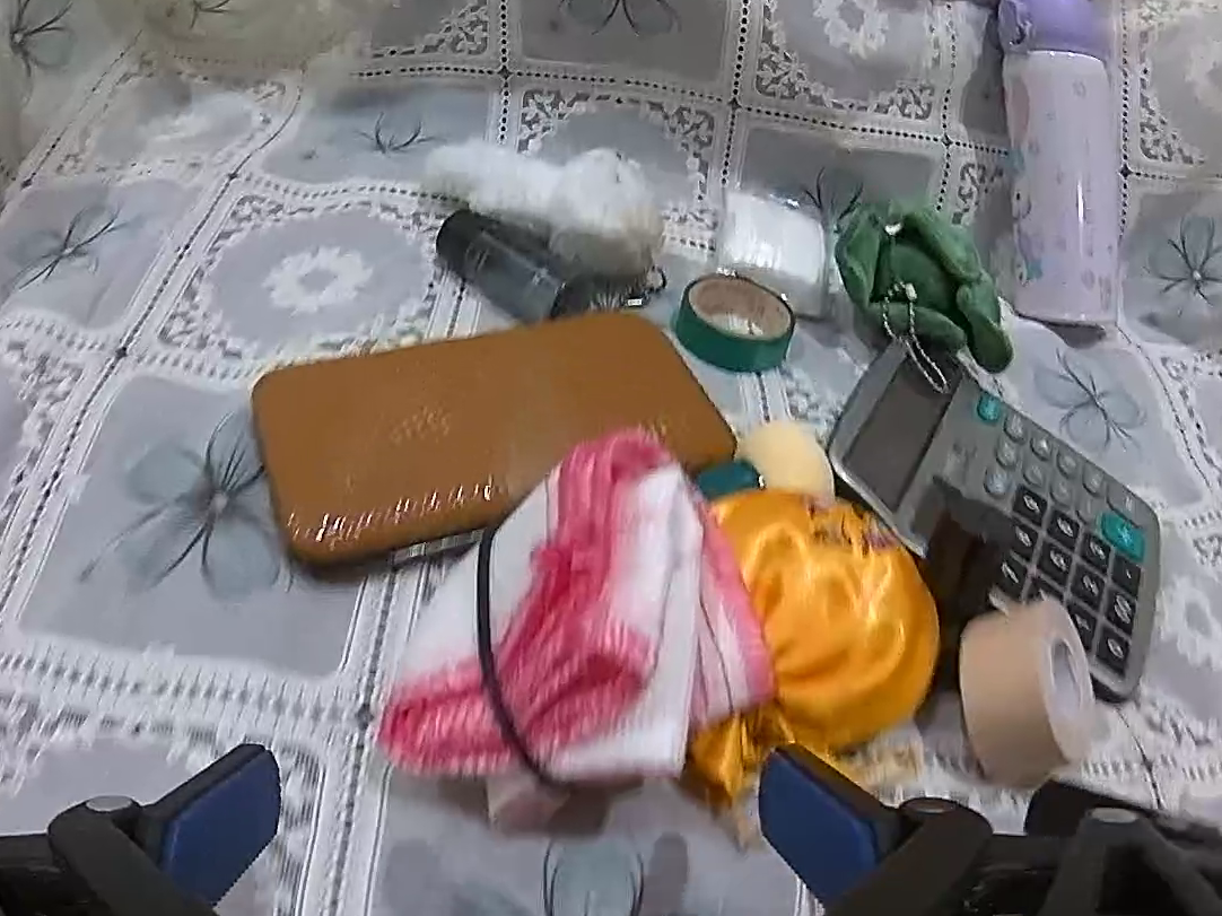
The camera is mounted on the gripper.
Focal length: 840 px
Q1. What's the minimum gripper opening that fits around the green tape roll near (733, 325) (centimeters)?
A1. 5 centimeters.

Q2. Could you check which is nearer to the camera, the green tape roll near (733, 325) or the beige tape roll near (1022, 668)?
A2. The beige tape roll.

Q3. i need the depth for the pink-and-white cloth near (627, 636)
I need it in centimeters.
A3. 15 centimeters.

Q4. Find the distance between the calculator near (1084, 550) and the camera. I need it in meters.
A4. 0.26 meters.

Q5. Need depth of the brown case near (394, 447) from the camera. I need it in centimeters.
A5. 24 centimeters.

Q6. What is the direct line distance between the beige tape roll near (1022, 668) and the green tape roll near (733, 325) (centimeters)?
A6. 18 centimeters.

